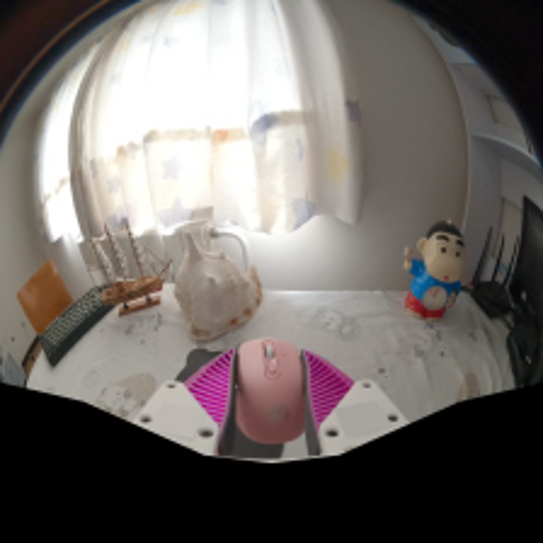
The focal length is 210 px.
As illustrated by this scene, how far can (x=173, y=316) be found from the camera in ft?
1.513

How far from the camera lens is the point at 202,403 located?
81 millimetres

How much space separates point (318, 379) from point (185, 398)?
0.073 meters

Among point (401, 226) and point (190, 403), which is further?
point (401, 226)

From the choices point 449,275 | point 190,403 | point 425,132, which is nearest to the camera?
point 190,403

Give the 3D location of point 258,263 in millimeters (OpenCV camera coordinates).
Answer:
(-51, -28, 787)

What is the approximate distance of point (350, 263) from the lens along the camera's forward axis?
735 mm

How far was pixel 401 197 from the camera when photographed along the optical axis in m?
0.585

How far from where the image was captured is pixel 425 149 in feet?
1.553

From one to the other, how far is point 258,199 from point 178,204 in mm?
301

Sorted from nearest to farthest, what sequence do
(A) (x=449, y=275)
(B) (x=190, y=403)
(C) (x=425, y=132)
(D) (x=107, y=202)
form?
(B) (x=190, y=403), (A) (x=449, y=275), (C) (x=425, y=132), (D) (x=107, y=202)

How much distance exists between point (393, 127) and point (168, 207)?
0.795 metres

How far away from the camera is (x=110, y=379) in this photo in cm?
28.3

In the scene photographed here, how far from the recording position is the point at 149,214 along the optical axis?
0.675 m

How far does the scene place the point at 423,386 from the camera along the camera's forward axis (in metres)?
0.258

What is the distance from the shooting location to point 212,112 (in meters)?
0.459

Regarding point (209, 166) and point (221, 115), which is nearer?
point (221, 115)

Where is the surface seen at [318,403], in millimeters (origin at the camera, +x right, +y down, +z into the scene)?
(22, 64, 85)

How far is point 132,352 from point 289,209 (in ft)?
1.685

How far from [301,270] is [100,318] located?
693 millimetres

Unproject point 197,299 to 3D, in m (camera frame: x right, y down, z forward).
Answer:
(-0.139, 0.054, 0.380)

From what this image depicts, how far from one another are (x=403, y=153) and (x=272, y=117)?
436 mm

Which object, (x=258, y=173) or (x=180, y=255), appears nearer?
(x=258, y=173)
